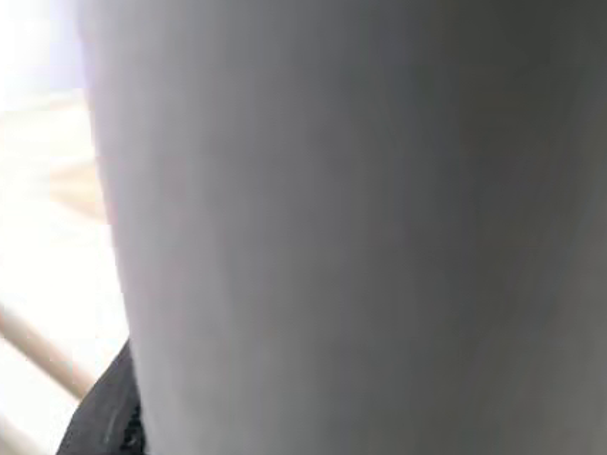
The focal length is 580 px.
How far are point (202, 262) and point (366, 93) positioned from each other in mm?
20

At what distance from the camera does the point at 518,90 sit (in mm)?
42

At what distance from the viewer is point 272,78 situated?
41 millimetres

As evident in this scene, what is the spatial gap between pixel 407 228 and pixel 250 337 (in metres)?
0.017

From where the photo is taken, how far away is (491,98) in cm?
4.2

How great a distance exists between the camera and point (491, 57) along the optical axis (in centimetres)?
4.1

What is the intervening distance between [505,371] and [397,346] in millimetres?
10

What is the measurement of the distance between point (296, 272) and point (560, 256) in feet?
0.071

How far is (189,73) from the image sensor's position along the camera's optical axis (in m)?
0.043

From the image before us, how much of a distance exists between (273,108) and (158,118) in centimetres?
1.1

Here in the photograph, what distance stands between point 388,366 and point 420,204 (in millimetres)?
15

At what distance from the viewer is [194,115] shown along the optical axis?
0.045 meters

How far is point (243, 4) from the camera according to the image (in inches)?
1.56

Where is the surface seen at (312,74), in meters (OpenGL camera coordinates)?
(0.001, 0.011, -0.041)

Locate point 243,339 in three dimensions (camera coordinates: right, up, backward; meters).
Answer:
(-0.005, -0.010, -0.051)

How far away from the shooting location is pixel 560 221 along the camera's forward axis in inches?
1.84

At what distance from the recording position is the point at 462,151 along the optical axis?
0.043m

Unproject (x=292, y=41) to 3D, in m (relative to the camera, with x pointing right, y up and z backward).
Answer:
(-0.001, 0.013, -0.040)
